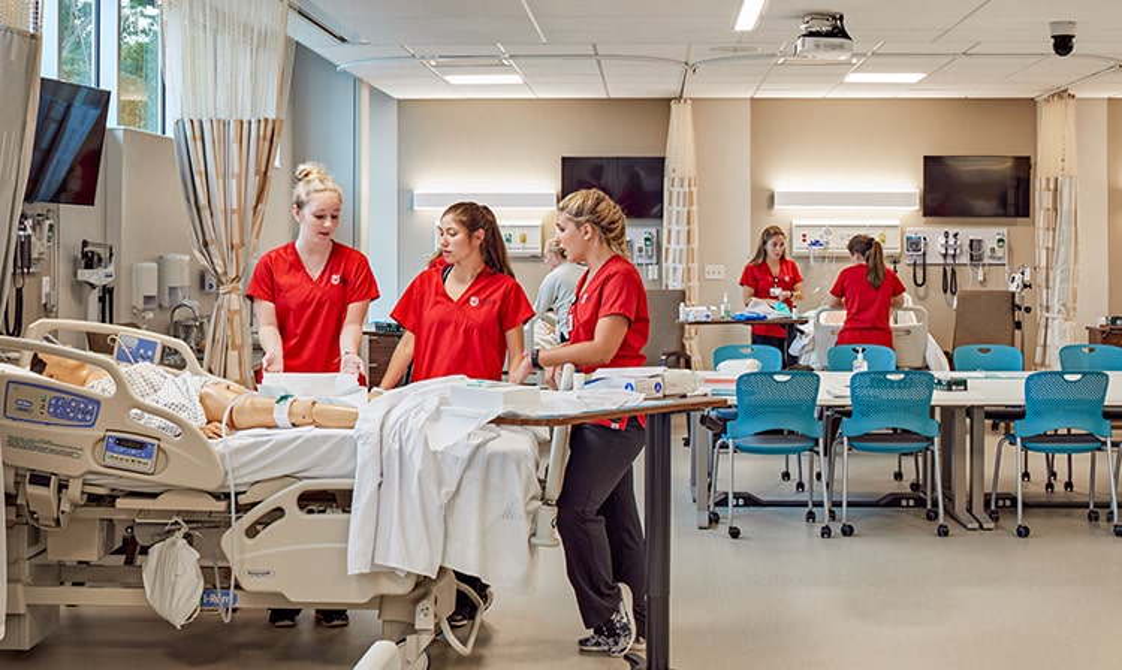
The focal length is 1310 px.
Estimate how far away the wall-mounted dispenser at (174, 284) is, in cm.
762.5
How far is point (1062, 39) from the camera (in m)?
8.297
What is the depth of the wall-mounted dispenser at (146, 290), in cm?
730.5
